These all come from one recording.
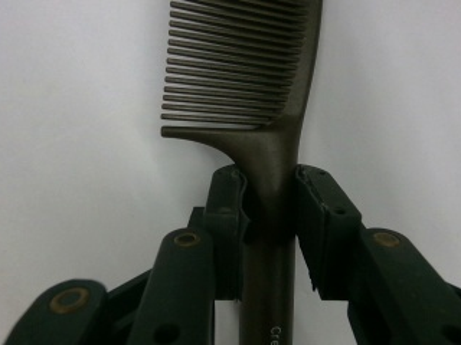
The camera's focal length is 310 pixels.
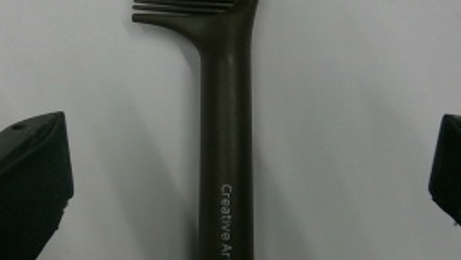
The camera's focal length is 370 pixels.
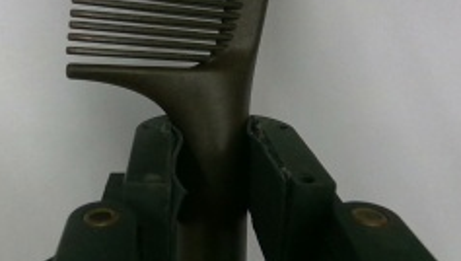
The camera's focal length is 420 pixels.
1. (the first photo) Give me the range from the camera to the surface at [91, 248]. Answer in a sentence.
Its depth is about 10.9 cm.
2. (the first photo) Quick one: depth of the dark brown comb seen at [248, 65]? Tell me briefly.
About 8.6 cm from the camera.
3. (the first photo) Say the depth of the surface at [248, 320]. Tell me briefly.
8.7 cm.
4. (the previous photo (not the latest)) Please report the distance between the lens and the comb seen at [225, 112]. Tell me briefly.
Maybe 13.0 cm.
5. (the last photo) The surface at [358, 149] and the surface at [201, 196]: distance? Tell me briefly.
Somewhere around 8.1 cm.
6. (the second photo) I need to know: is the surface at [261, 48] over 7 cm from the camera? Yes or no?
yes
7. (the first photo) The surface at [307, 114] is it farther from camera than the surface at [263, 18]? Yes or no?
yes
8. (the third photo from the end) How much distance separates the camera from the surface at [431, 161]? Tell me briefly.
Depth: 11.8 cm.
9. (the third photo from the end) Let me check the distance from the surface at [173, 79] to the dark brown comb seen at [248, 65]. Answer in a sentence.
I get 2.1 cm.
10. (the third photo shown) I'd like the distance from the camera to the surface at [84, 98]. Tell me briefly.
13.0 cm or so.
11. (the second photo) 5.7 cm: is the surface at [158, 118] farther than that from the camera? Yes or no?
yes
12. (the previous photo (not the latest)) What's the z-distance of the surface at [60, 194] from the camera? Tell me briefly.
Roughly 8.3 cm from the viewpoint.
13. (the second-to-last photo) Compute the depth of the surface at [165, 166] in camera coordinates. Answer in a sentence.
The camera is 13.8 cm from the surface at [165, 166].
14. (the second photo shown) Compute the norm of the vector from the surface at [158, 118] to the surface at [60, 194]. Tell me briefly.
~6.0 cm
